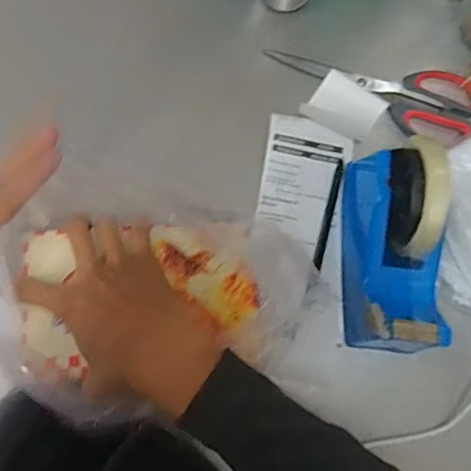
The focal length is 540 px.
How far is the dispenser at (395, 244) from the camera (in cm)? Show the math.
Edges: (412, 140), (412, 353)
True span: about 16.6 cm
Apparent span = 353 - 140 = 213 px
Distance = focal length * true span / apparent span = 540 * 16.6 / 213 = 42.1 cm
